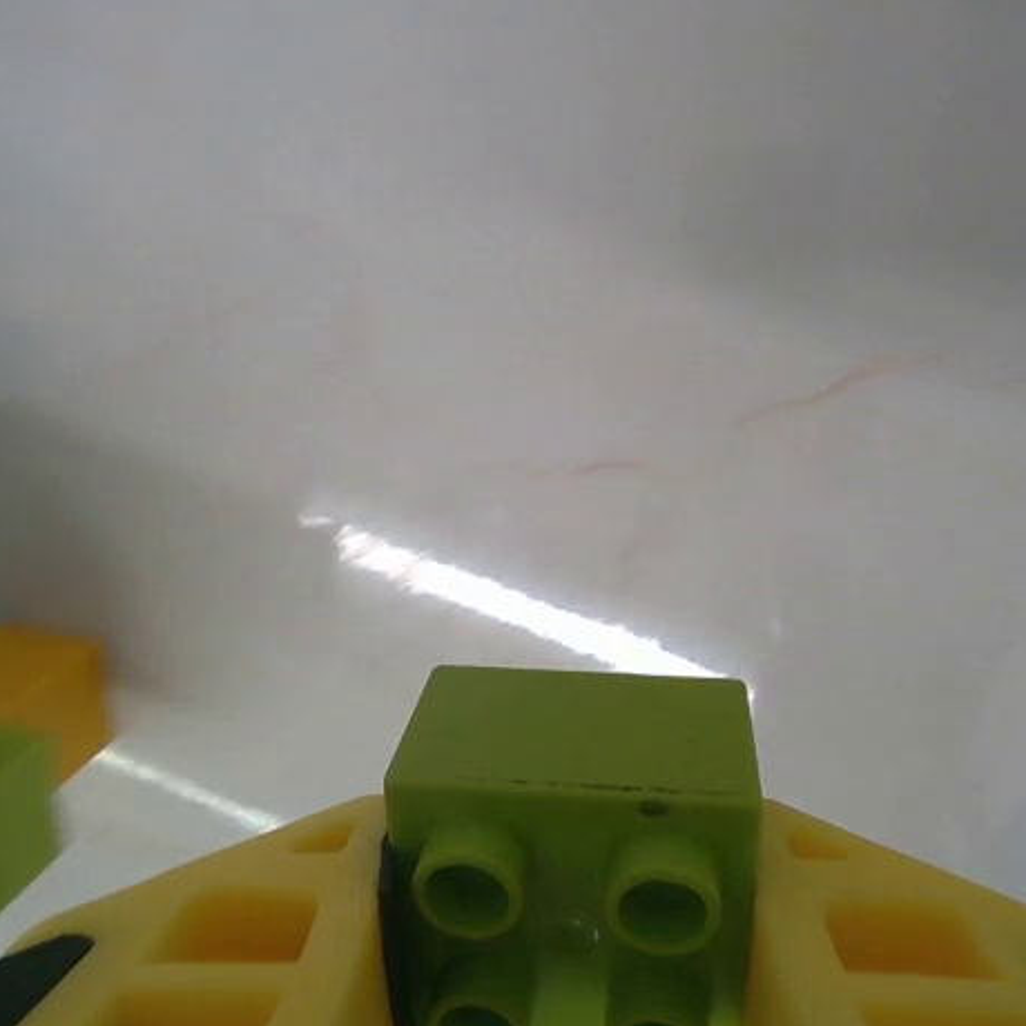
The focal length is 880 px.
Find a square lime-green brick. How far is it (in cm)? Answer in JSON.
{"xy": [574, 812], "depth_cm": 7.1}
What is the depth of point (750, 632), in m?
0.189
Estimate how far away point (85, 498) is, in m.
0.213
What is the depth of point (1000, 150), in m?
0.150
